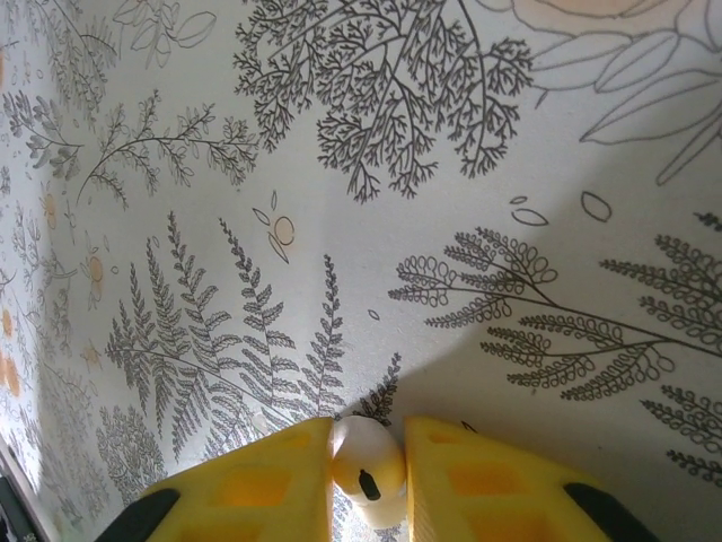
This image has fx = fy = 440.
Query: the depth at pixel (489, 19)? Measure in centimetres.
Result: Its depth is about 7.5 centimetres.
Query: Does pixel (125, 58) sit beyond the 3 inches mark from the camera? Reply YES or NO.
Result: YES
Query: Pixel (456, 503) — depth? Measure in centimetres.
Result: That's 6.0 centimetres.
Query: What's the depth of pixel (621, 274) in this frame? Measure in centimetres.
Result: 6.7 centimetres.
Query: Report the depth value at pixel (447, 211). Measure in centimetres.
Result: It's 8.4 centimetres away.
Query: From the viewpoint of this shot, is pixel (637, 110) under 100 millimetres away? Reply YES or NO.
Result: YES
